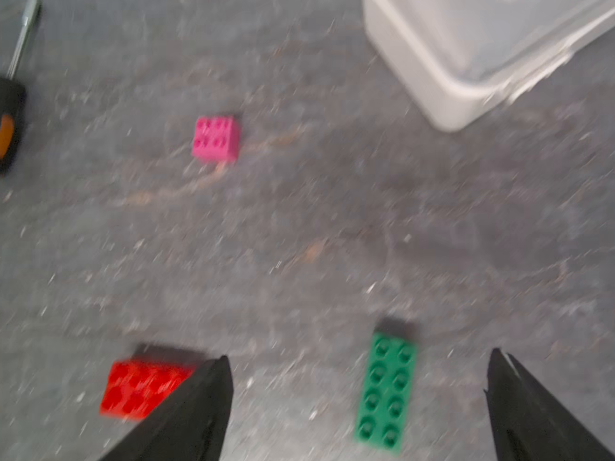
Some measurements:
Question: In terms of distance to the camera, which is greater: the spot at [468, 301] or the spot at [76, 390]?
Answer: The spot at [76, 390].

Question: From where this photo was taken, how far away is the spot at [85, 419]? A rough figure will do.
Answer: 28 cm.

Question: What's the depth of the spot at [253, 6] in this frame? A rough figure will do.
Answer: 32 cm.

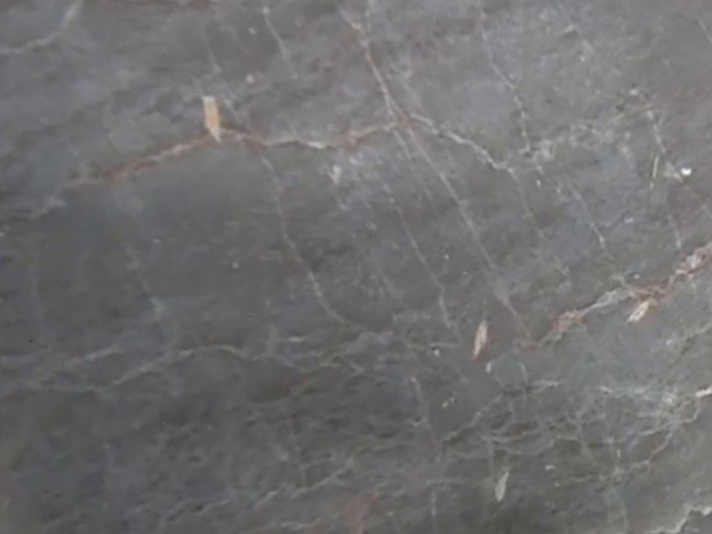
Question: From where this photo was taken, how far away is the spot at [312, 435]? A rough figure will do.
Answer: 12 cm.

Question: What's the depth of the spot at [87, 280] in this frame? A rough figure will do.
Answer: 12 cm.

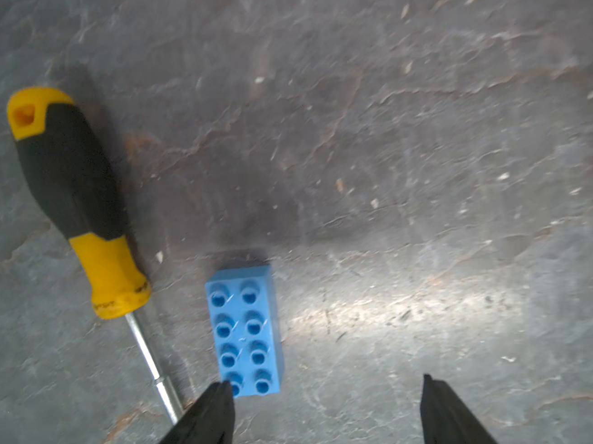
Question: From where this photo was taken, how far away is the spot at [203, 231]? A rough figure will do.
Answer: 18 cm.

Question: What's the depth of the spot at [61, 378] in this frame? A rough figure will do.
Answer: 20 cm.

